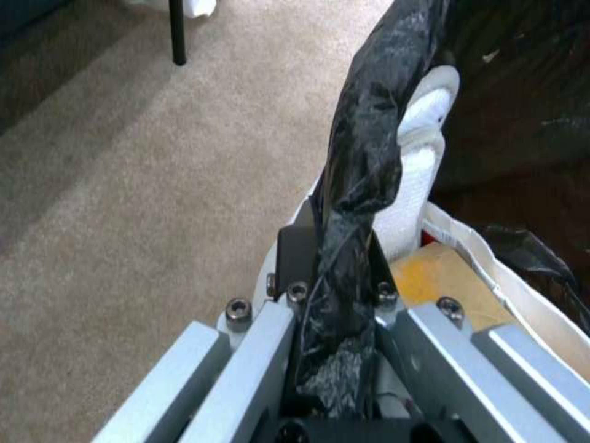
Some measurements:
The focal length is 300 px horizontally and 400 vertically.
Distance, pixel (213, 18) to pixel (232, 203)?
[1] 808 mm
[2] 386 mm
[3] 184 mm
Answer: [2]
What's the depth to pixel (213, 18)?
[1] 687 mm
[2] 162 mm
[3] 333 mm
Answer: [1]
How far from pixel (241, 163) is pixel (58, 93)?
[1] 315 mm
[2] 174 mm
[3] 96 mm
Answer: [1]
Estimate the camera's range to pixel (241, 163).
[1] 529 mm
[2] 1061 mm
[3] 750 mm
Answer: [1]
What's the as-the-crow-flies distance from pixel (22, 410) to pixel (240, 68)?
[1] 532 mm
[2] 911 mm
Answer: [1]
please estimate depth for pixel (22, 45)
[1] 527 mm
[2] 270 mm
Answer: [1]
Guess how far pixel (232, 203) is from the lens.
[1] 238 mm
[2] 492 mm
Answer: [2]
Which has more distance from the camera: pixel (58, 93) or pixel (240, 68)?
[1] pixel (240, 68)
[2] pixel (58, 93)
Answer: [1]
